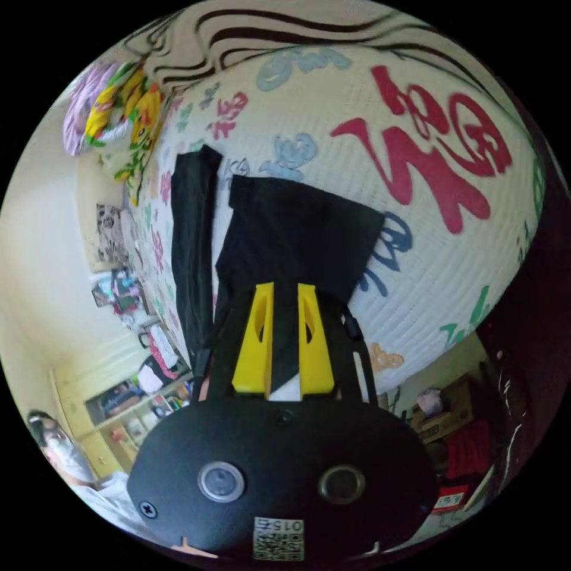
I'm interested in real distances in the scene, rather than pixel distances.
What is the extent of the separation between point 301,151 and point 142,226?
41.05 inches

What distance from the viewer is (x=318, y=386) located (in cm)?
5.9

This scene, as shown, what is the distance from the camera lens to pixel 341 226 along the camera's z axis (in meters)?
0.156

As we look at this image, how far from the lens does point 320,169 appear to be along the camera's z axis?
15.0cm

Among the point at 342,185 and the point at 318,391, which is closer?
the point at 318,391

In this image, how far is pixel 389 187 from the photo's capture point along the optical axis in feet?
0.390

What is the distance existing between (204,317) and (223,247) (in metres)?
0.222

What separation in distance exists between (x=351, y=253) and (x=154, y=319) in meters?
2.495

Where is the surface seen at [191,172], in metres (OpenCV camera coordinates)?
(-0.185, -0.234, 0.257)

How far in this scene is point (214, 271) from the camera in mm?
330

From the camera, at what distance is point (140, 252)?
99.7cm

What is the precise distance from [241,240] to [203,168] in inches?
6.15

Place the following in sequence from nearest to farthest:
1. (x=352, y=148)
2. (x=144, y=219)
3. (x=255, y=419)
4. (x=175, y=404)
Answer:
(x=255, y=419) < (x=352, y=148) < (x=144, y=219) < (x=175, y=404)

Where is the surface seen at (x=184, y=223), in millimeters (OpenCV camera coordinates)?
(-237, -154, 338)

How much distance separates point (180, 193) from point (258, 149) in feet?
0.798

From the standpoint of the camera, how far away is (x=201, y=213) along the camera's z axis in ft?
0.904

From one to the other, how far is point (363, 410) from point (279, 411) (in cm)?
2.9

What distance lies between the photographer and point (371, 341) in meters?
0.182

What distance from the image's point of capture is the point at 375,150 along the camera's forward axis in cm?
11.1

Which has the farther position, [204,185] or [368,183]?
[204,185]

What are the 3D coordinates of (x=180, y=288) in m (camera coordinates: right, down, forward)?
(-0.314, -0.002, 0.452)

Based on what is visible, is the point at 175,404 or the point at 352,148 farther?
the point at 175,404

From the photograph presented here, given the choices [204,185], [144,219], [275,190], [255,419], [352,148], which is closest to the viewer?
[255,419]
